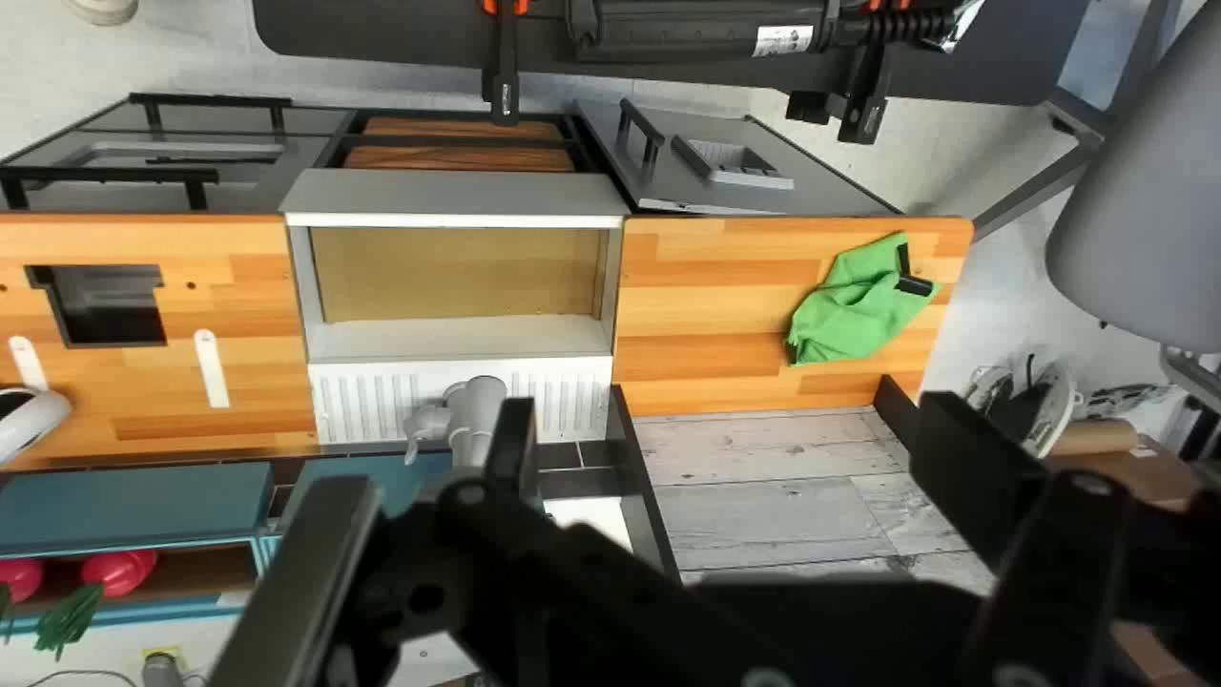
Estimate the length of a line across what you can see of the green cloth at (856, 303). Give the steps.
Physical size ≈ 15.2 cm
Edge pixels: (789, 358), (898, 270)
Size in the image = √((898 - 789)² + (358 - 270)²) = 140 px
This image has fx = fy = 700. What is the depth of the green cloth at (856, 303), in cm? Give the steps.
Distance from the camera = focal length × physical size / size in the image = 700 × 15.2 / 140 = 76.0 cm
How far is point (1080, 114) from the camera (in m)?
1.180
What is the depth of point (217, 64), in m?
1.078
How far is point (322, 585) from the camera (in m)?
0.093
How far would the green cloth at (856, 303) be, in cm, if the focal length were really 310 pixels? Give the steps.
Distance from the camera = focal length × physical size / size in the image = 310 × 15.2 / 140 = 33.7 cm
